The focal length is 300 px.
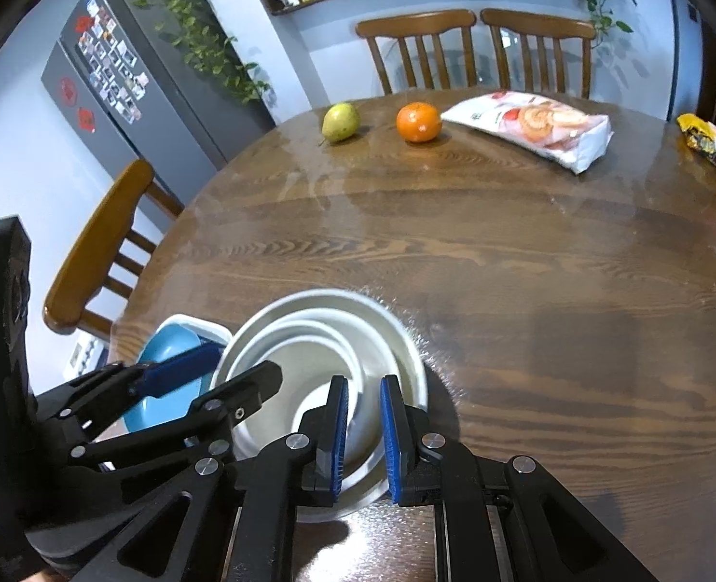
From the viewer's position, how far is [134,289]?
0.413 meters

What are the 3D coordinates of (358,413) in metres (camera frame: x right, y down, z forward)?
(0.000, 0.055, 0.126)

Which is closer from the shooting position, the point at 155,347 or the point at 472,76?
the point at 155,347

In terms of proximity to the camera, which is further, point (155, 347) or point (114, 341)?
point (114, 341)

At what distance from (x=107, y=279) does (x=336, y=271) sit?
1.607 ft

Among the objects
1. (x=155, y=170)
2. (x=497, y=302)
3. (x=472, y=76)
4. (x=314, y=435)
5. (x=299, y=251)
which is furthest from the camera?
(x=155, y=170)

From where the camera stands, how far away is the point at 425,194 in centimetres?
30.3

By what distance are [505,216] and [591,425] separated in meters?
0.199

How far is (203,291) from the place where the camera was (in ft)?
1.082

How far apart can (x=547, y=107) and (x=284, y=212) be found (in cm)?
36.5

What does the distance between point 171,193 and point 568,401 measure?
1664mm

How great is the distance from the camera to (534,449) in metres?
0.146

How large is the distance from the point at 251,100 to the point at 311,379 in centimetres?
144.7

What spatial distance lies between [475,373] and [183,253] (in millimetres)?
427

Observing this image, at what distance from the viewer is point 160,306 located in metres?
0.350

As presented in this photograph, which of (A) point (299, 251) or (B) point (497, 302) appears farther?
(A) point (299, 251)

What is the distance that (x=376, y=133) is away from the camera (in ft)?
1.355

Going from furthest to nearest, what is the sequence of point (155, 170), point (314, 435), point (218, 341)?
point (155, 170), point (218, 341), point (314, 435)

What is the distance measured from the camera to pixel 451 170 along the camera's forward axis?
1.031 ft

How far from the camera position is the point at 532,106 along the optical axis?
0.280 metres

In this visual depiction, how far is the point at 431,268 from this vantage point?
24.8 centimetres

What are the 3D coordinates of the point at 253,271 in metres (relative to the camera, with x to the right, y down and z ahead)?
(-0.116, -0.022, 0.317)

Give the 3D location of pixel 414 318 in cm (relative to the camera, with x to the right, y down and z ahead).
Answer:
(4.4, 2.1, 22.7)
